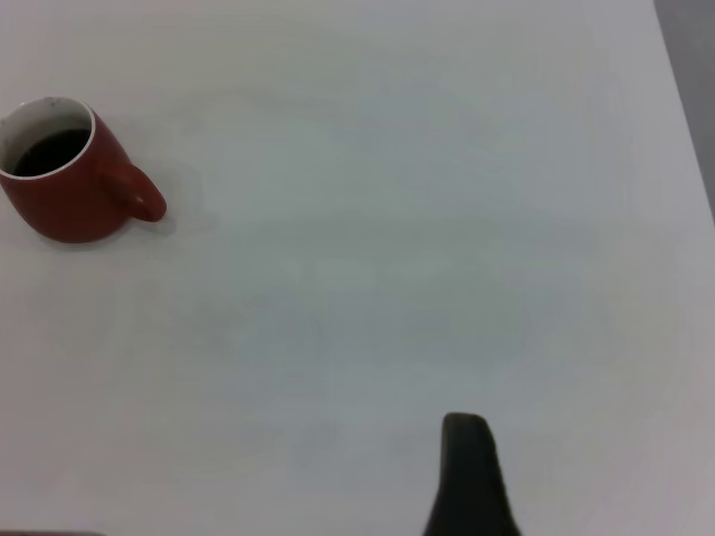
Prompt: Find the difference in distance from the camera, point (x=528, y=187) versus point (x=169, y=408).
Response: Around 89 millimeters.

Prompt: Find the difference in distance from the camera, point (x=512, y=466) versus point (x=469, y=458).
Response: Around 365 millimeters.

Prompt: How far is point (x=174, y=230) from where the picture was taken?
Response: Around 572 millimeters.

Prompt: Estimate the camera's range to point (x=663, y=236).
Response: Around 560 millimeters.

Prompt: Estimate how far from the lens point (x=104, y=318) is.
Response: Around 534 millimeters.

